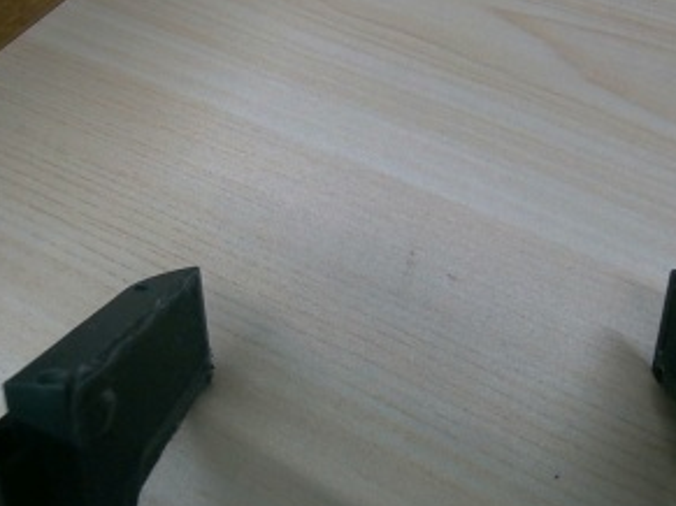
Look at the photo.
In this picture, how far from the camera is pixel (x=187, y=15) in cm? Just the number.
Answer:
15.6
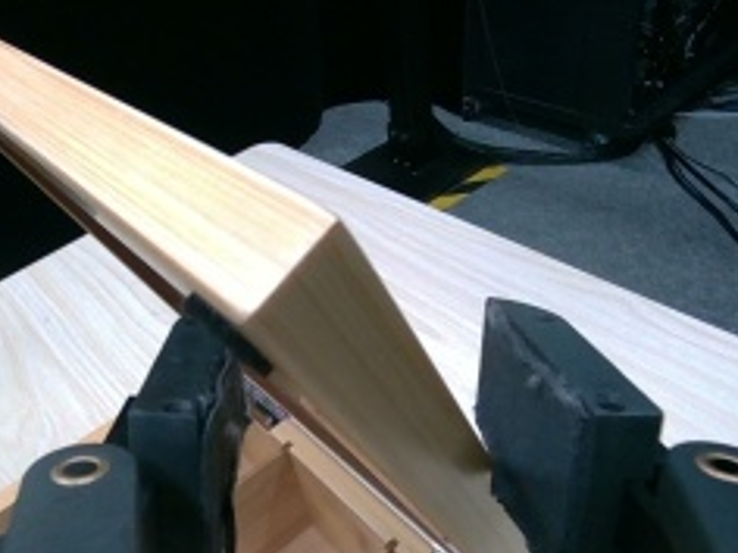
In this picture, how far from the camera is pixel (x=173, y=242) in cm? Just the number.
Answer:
6.4
